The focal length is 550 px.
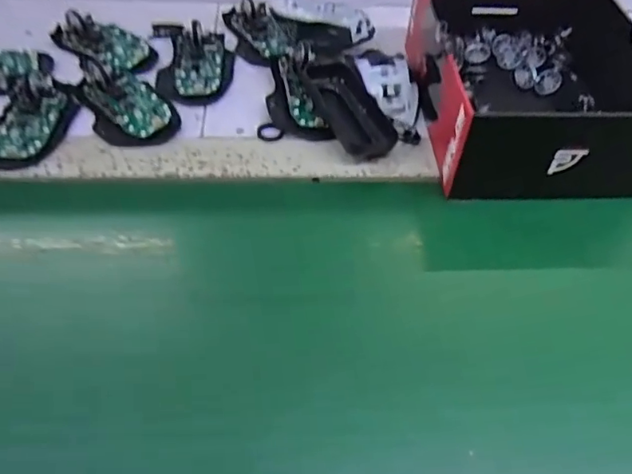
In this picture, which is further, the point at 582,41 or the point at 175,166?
the point at 582,41

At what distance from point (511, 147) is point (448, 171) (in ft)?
0.175

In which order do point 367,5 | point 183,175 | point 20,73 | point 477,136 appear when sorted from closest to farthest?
1. point 477,136
2. point 183,175
3. point 20,73
4. point 367,5

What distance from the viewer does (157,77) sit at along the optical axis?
568 mm

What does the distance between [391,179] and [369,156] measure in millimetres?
30

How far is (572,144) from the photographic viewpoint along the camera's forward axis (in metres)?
0.439

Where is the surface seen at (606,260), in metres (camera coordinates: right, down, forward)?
(0.332, 0.027, 0.622)

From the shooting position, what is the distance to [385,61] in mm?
548

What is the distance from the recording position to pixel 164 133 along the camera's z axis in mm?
515

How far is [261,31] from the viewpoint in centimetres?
61.5

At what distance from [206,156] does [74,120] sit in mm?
133

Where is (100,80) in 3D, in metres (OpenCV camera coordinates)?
(-0.206, -0.149, 0.538)

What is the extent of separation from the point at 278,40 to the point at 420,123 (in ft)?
0.614

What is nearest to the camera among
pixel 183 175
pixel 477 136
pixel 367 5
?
pixel 477 136

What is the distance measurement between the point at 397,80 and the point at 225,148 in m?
0.180

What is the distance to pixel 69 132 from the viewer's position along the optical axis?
1.679ft

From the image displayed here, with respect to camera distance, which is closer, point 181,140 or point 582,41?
point 181,140

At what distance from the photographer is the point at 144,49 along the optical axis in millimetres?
594

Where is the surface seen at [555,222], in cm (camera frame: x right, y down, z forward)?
(28.4, -1.8, 64.9)

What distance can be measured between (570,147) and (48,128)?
0.449 metres

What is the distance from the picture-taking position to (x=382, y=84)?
0.534m

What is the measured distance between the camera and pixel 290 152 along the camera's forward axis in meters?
0.506

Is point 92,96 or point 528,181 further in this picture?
point 92,96
